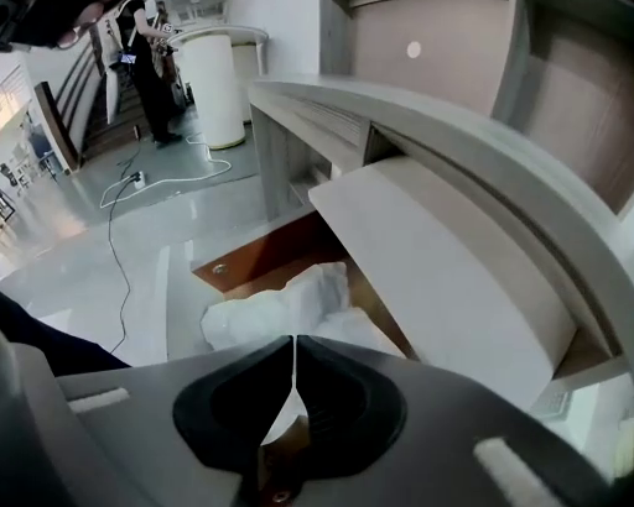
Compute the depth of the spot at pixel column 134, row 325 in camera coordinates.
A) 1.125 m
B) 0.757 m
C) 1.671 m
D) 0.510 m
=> D)
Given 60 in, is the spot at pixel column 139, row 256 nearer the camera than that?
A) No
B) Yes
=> B)
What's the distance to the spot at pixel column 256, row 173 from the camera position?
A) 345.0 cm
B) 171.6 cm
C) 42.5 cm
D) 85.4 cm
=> D)
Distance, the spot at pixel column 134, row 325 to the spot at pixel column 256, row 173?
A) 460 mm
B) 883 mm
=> B)
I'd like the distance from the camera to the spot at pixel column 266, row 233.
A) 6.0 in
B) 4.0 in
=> A)
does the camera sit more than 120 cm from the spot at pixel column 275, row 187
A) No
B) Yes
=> A)
